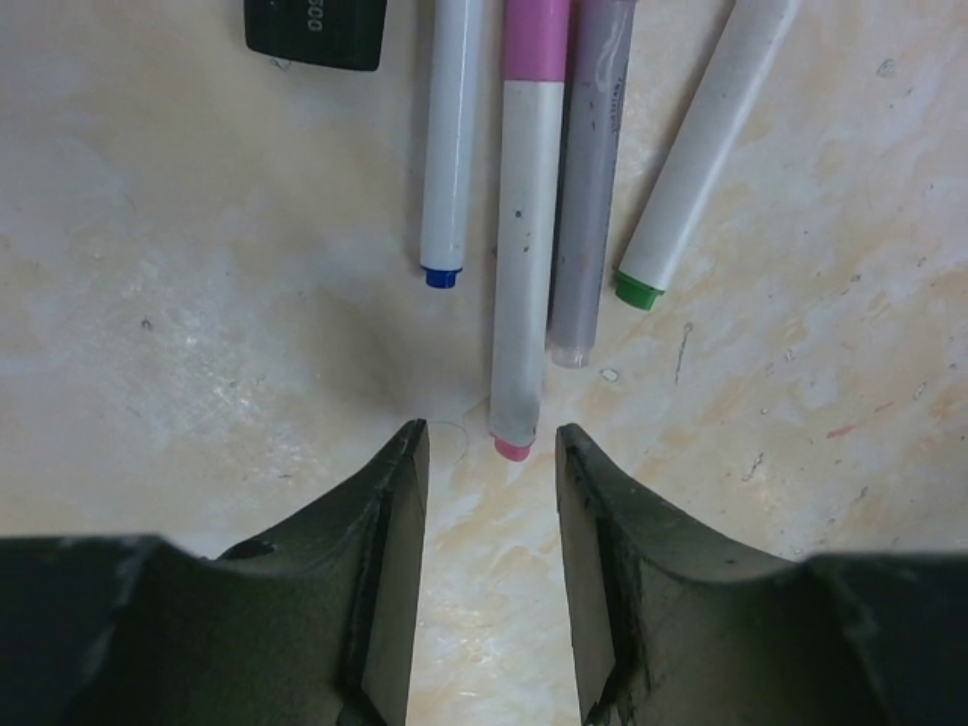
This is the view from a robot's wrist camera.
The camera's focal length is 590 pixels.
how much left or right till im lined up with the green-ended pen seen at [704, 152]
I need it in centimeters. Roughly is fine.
right: 5 centimeters
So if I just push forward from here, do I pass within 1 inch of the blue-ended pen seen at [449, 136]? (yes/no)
no
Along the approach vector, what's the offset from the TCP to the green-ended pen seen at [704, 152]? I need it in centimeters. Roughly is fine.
approx. 4 centimeters
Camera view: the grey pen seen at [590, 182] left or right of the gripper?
right
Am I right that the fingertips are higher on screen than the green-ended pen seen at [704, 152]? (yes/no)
no
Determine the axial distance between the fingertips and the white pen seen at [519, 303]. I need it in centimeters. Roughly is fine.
approx. 2 centimeters
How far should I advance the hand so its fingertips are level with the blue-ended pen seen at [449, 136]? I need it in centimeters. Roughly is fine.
approx. 3 centimeters
